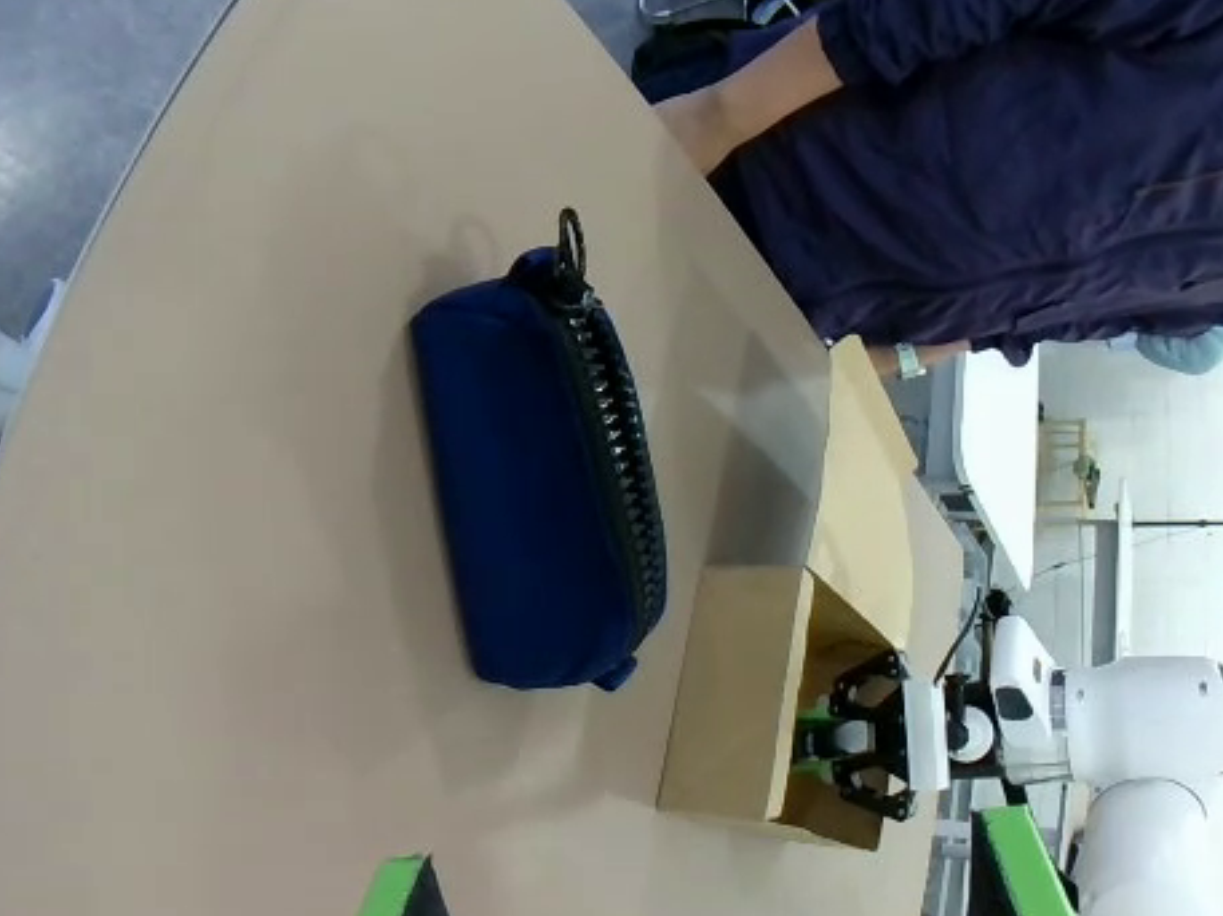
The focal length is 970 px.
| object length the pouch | 21 centimetres |
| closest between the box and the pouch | The pouch |
